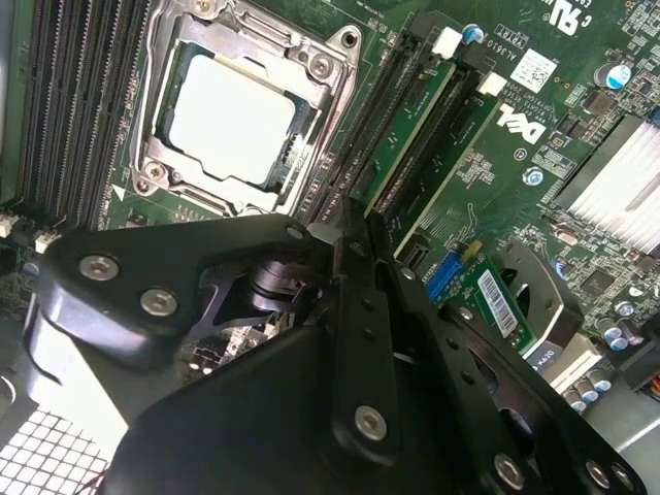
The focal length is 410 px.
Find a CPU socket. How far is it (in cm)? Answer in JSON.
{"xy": [232, 118], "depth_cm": 16.0}
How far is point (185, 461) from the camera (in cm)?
5.5
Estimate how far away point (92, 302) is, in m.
0.067
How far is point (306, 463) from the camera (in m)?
0.061
